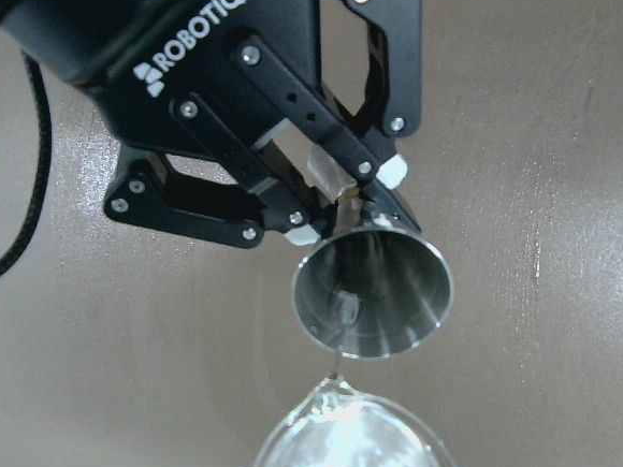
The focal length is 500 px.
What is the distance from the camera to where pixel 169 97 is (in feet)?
0.50

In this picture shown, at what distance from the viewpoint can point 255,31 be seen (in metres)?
0.14

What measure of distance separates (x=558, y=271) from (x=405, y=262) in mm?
227

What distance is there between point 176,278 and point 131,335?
74 millimetres

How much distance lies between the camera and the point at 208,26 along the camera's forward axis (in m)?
0.14

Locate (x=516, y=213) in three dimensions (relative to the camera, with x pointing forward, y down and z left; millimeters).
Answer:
(338, -14, -138)

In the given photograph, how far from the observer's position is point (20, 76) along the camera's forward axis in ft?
1.20

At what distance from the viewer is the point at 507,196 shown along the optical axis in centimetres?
33.6

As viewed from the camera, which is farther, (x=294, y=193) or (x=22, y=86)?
(x=22, y=86)

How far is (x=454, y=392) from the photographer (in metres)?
0.39

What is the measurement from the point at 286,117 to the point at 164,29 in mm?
44

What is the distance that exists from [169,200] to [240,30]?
0.07 metres

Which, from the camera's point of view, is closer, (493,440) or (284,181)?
(284,181)

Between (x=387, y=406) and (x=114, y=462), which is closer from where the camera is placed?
(x=387, y=406)

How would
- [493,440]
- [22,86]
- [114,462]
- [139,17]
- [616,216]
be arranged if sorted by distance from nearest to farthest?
[139,17]
[616,216]
[22,86]
[493,440]
[114,462]

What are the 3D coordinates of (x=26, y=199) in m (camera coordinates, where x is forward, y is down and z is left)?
(0.399, -0.028, 0.232)

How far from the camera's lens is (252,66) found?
0.14m

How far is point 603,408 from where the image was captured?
1.229 feet

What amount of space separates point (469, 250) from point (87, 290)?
310mm

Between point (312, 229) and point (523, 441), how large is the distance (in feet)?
1.02

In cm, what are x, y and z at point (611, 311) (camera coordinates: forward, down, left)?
(35.0, 5.4, -20.8)

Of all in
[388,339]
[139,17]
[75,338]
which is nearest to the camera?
[139,17]

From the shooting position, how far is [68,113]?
1.209 feet
